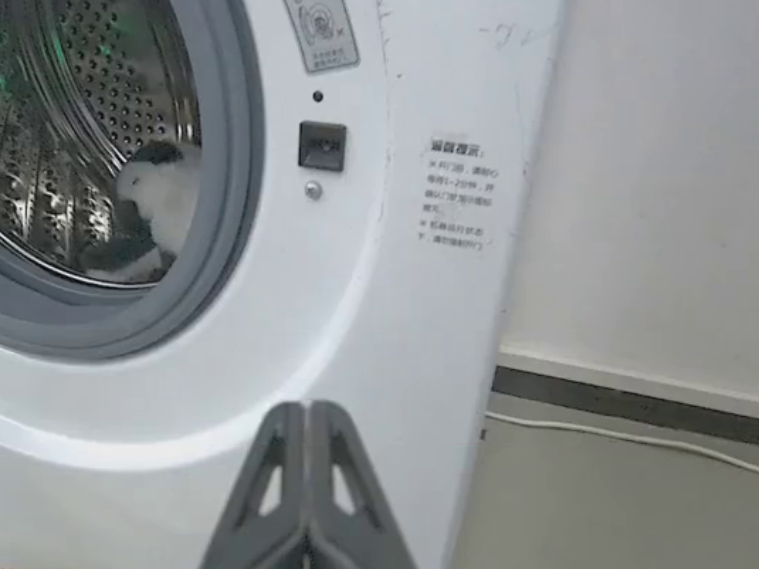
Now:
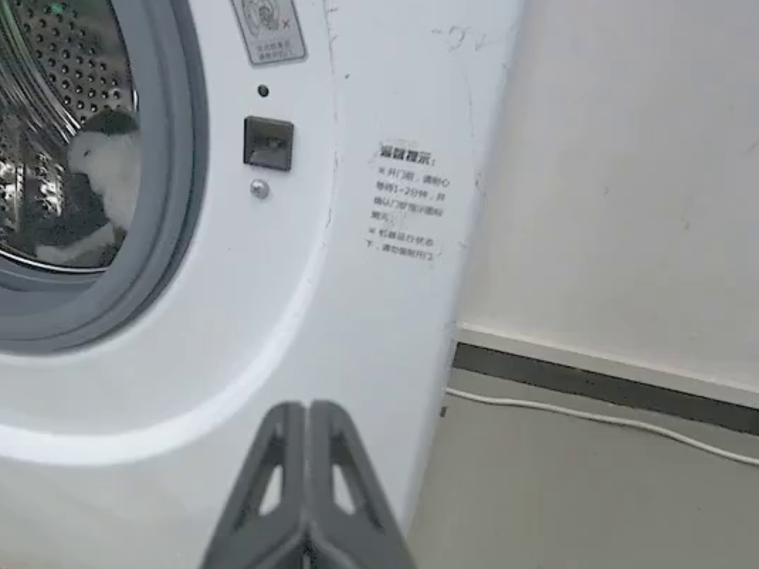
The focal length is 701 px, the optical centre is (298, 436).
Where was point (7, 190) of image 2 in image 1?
[58, 220]
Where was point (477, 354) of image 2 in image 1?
[516, 377]
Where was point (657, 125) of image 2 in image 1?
[691, 146]
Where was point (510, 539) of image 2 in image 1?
[554, 559]
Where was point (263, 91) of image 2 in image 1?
[317, 96]
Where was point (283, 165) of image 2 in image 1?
[335, 166]
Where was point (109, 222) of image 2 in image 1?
[156, 246]
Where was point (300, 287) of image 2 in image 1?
[351, 285]
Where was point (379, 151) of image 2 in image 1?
[430, 145]
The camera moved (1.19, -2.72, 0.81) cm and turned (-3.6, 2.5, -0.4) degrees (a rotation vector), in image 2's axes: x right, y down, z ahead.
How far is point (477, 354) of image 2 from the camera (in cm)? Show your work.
In image 1: (516, 377)
Lens distortion: small
Corrected for the turn = (516, 377) rotated by (3.6, -2.5, 0.4) degrees = (485, 335)
Shift in y = 335 − 354 = -19 px
Pixels from centre = 335 − 436 = -101 px
Depth = (focal length × move down − pixels from centre × move ahead) ÷ shift = (701 × (-2.72) − (-101) × 0.81) ÷ (-19) = (-1906.72 − (-81.81)) ÷ (-19) = -1824.91 ÷ (-19) = 96.0 cm
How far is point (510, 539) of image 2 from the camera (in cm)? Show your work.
In image 1: (554, 559)
Lens distortion: small
Corrected for the turn = (554, 559) rotated by (3.6, -2.5, 0.4) degrees = (517, 514)
Shift in y = 514 − 539 = -25 px
Pixels from centre = 514 − 436 = 78 px
Depth = (focal length × move down − pixels from centre × move ahead) ÷ shift = (701 × (-2.72) − 78 × 0.81) ÷ (-25) = (-1906.72 − 63.18) ÷ (-25) = -1969.9 ÷ (-25) = 78.8 cm
